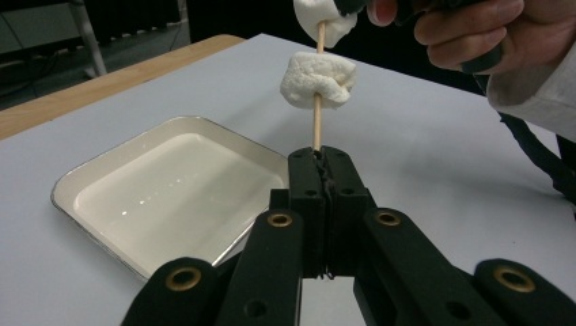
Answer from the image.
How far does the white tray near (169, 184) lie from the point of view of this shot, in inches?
10.3 inches
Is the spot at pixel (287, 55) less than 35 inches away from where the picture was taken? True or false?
true
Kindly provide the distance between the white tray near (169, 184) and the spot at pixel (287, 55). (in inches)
13.3 inches
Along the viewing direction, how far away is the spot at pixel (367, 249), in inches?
2.7 inches
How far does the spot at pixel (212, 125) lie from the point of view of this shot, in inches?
12.0 inches
